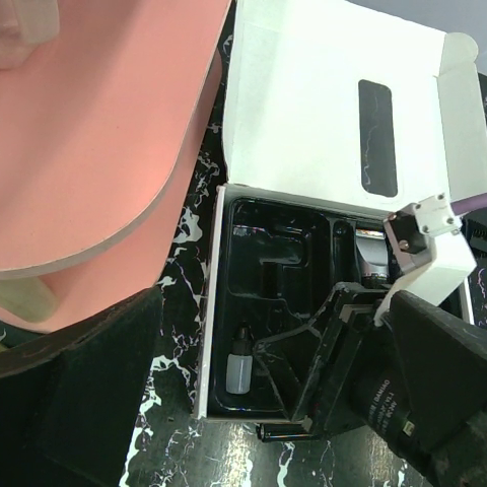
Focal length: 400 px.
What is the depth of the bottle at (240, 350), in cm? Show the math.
Physical size ~ 5.6 cm
Endpoints: (236, 394), (243, 325)
Size in pixels = sqrt((243 - 236)**2 + (394 - 325)**2) = 69 px
Distance from the camera = focal length * physical size / size in pixels = 400 * 5.6 / 69 = 32.5 cm
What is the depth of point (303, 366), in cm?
27.2
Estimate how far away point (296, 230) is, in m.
0.433
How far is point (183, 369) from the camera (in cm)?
36.7
